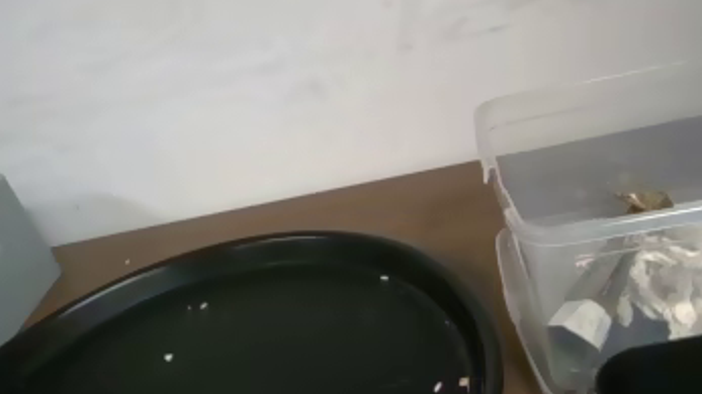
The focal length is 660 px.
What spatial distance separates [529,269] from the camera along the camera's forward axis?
11.44 inches

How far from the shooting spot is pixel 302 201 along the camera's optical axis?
64.9cm

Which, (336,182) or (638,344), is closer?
(638,344)

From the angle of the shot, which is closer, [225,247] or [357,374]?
[357,374]

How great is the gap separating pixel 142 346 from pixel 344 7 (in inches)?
13.17

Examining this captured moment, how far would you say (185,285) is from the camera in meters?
0.530

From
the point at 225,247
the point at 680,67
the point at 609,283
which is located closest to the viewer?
the point at 609,283

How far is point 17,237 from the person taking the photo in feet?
1.903

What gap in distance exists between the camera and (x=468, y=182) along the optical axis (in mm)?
594

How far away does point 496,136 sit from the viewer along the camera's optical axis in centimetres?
46.0

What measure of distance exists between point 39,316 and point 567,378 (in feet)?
1.443

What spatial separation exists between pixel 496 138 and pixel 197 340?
252mm

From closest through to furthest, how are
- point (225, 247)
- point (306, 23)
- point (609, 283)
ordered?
point (609, 283) < point (225, 247) < point (306, 23)

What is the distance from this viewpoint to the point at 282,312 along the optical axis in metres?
0.460

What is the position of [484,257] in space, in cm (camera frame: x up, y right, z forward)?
(-4.5, 9.7, 47.3)

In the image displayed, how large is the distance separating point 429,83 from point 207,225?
25.5 cm

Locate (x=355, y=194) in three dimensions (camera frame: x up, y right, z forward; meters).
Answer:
(0.001, 0.004, 0.633)

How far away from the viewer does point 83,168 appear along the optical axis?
2.186ft

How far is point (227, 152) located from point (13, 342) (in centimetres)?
26.4

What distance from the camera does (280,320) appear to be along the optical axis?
45.3 centimetres

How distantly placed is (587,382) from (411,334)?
0.117 meters

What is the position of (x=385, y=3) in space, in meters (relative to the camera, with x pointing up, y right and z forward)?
(0.169, 0.031, 0.591)

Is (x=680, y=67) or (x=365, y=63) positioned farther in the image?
(x=365, y=63)
